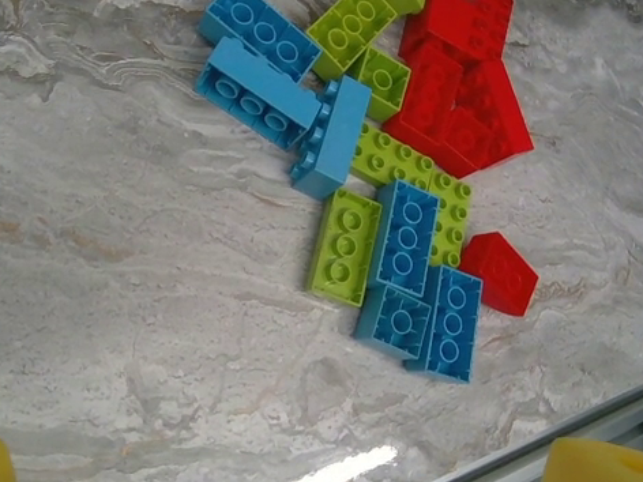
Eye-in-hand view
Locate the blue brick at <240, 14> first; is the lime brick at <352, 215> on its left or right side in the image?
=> right
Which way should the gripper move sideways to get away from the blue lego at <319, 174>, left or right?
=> left
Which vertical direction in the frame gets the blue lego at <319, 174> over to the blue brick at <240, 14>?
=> up
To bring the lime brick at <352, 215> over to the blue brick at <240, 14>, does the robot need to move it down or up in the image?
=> up
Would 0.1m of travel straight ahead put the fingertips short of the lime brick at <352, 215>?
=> Yes.
